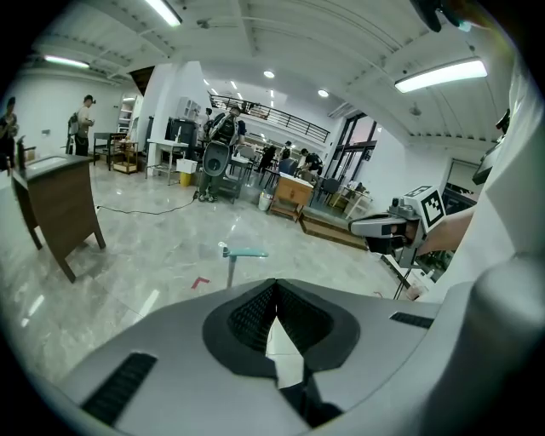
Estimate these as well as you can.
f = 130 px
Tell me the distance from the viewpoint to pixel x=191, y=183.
Approximately 2.35 m.
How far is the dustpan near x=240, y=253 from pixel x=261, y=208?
Approximately 2.15 m.
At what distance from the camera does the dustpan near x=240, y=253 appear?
Approximately 0.32 m.
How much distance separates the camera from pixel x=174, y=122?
Approximately 2.07 m.
